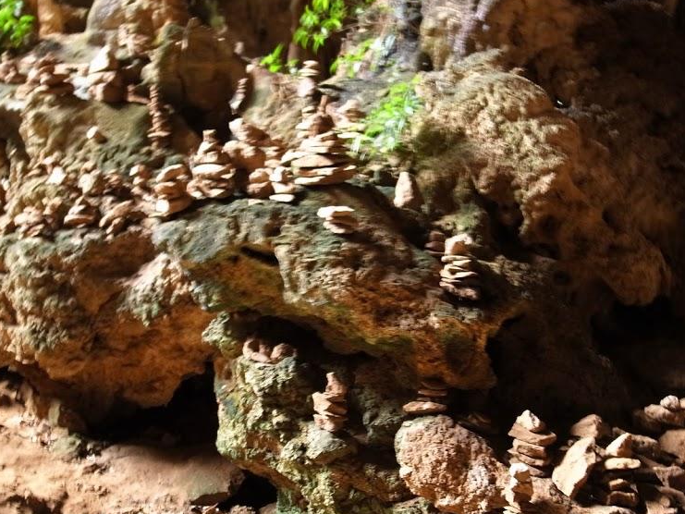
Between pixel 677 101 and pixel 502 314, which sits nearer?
pixel 502 314

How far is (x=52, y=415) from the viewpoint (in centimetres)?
503

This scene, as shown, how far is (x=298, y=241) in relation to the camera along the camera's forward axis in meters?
3.38

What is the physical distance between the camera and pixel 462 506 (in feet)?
10.7

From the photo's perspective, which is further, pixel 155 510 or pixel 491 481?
pixel 155 510

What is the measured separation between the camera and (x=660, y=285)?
14.3 feet

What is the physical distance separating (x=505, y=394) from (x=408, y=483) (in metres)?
0.65

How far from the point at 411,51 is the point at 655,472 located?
106 inches

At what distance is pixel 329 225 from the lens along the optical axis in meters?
3.40

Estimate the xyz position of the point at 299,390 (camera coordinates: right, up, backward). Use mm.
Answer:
(-214, -657, -3741)

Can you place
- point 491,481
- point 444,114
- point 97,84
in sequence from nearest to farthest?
point 491,481, point 444,114, point 97,84

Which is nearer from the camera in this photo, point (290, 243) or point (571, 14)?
point (290, 243)

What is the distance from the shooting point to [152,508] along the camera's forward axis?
14.9 ft

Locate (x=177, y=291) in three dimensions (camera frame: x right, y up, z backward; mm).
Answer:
(-919, -194, -4265)

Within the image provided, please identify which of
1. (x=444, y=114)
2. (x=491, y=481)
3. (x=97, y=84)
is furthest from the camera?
(x=97, y=84)

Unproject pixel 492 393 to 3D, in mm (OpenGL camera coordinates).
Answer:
(714, -651, -3618)

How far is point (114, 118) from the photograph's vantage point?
467 centimetres

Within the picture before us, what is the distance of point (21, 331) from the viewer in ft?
15.1

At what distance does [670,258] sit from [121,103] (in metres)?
3.46

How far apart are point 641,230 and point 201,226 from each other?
2.46 metres

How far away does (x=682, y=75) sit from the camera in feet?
15.1

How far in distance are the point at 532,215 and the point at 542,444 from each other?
1221 mm

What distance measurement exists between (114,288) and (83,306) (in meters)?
0.22
